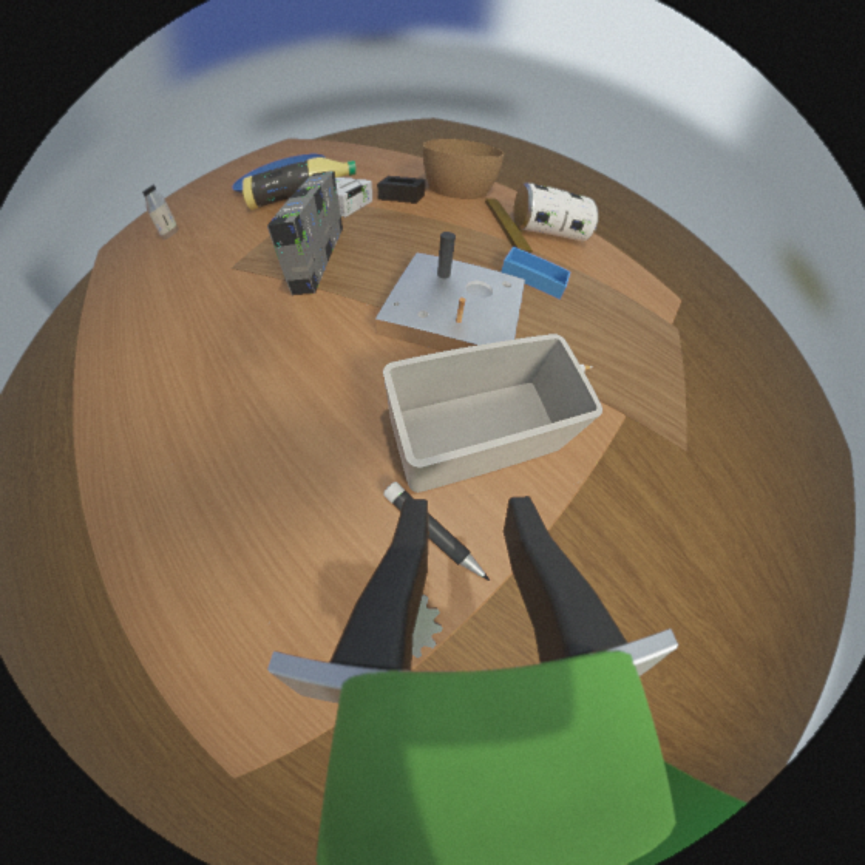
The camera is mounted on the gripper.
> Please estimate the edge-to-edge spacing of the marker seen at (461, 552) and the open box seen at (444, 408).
Approx. 0.004 metres.
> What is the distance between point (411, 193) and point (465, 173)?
Approx. 0.090 metres.
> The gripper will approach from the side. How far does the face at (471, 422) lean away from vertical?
Approx. 90 deg.
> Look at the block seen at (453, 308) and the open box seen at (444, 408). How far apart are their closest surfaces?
Approx. 0.016 metres.
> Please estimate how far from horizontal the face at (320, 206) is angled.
Approx. 90 deg.
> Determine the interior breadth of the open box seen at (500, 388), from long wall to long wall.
Approx. 0.059 metres.
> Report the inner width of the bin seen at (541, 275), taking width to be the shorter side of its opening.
Approx. 0.034 metres.
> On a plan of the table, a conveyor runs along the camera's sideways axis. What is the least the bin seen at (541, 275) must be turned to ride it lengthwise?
Approx. 26 deg.
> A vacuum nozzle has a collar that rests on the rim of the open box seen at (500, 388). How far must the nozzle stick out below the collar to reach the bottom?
Approx. 0.060 metres.
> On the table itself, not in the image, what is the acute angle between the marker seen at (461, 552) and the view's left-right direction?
Approx. 43 deg.
